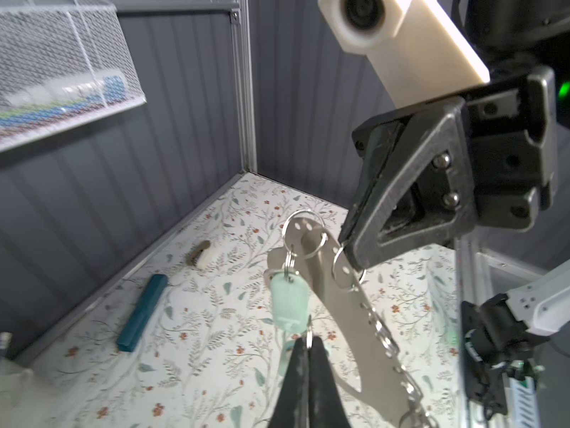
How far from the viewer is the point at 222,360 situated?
0.456 m

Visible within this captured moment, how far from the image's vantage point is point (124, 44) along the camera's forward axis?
13.43 inches

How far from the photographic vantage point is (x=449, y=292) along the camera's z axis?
1.830ft

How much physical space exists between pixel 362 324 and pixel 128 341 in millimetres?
485

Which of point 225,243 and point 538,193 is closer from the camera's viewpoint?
point 538,193

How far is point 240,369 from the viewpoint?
1.462ft

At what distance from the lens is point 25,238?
43.0cm

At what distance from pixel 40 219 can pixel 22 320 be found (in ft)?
0.583

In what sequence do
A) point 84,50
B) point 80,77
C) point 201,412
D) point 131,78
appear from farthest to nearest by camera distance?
point 201,412
point 131,78
point 80,77
point 84,50

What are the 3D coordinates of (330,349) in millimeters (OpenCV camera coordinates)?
(91, 251, 469)

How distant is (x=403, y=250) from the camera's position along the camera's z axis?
0.380 feet

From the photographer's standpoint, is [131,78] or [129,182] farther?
[129,182]

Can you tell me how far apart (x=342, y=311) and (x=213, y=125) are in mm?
696

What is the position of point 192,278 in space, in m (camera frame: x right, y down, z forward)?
(-0.208, 0.139, 0.572)

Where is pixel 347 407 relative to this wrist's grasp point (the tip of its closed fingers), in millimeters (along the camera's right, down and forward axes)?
(100, 260, 310)

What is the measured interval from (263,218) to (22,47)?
0.516 metres

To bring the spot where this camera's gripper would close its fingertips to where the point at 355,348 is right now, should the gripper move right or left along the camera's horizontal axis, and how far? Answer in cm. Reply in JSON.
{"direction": "right", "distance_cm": 3.0}

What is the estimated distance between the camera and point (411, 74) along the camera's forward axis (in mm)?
128

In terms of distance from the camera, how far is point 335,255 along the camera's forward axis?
0.112 m

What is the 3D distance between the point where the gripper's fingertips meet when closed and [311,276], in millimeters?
37

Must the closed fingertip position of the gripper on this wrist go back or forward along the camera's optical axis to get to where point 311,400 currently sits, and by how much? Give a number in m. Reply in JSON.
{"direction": "back", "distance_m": 0.029}

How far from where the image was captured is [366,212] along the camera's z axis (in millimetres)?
108

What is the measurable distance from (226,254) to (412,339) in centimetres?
46.2

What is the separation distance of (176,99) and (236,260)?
377 mm

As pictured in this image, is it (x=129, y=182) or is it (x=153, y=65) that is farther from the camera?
(x=129, y=182)

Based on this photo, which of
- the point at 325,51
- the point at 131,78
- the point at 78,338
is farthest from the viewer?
the point at 325,51

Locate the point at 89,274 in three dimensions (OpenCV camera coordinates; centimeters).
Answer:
(-40.7, 12.0, 54.5)
